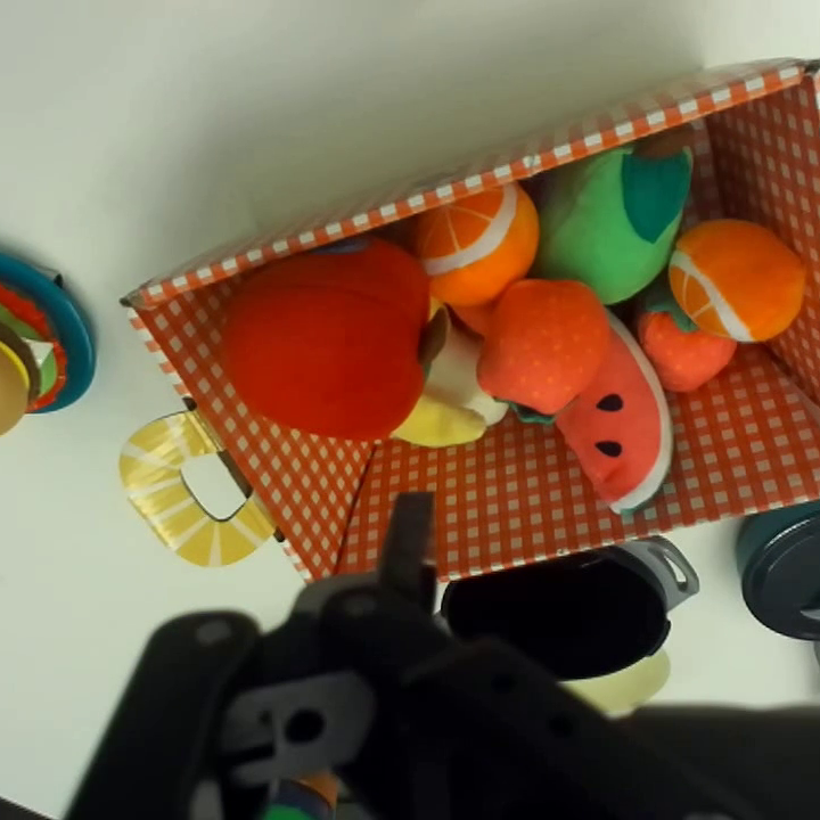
**How wide is the apple at (322, 342), for grasping purposes? Use mm. Format: JSON**
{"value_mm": 73}

**Work out whether the basket at (457, 495) or the apple at (322, 342) is the more distant one. Format: JSON**
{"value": "basket"}

